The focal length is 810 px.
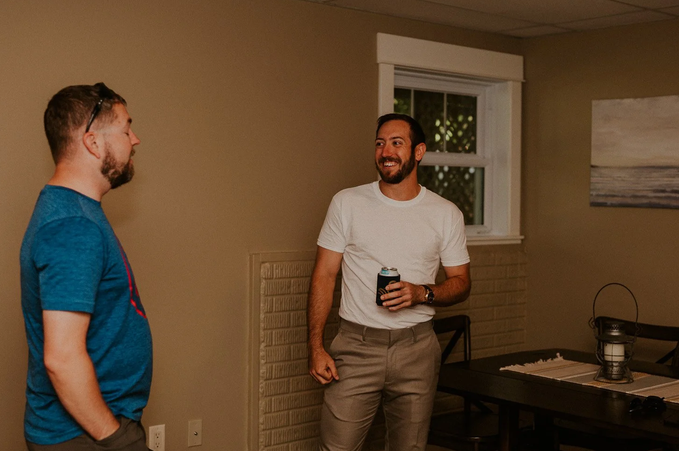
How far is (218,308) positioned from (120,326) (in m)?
1.97

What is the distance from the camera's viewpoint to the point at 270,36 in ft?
12.9

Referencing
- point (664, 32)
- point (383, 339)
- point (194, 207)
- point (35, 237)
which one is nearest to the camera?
point (35, 237)

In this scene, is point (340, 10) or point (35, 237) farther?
point (340, 10)

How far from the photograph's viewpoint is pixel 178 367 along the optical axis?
12.1 feet

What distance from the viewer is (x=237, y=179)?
386 centimetres

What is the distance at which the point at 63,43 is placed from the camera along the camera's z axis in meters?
3.33

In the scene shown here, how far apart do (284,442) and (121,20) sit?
214 cm

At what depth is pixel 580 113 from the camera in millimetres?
4801

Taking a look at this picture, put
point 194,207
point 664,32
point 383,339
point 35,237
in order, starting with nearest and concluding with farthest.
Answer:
point 35,237 < point 383,339 < point 194,207 < point 664,32

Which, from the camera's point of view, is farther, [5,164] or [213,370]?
[213,370]

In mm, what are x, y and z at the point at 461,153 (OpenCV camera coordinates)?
(752, -444, 4973)

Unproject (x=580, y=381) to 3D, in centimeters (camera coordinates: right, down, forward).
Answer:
(99, 64, 335)

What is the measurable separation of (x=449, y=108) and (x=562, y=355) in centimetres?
172

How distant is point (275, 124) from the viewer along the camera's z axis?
400cm

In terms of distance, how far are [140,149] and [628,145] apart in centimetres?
270

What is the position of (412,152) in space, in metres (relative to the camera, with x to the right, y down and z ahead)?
(0.29, -0.29, 3.23)

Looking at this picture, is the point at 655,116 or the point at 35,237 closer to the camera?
the point at 35,237

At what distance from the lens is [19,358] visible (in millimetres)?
3242

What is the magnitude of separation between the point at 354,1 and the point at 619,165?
181 centimetres

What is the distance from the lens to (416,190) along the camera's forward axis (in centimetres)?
330

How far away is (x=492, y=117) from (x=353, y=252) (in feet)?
7.28

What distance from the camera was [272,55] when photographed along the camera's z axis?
13.0ft
